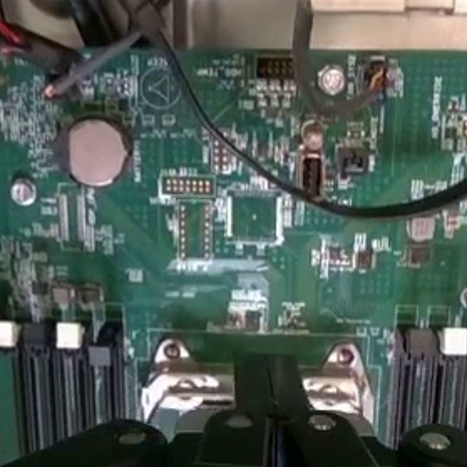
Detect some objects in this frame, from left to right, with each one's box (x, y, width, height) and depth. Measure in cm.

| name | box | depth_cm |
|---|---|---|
| silver metal screw | [10, 176, 27, 30] | 20.8 |
| black cable | [291, 2, 89, 117] | 19.1 |
| silver metal screw | [318, 65, 28, 30] | 19.2 |
| black memory slot | [385, 330, 22, 117] | 20.9 |
| silver metal screw | [420, 432, 30, 20] | 10.3 |

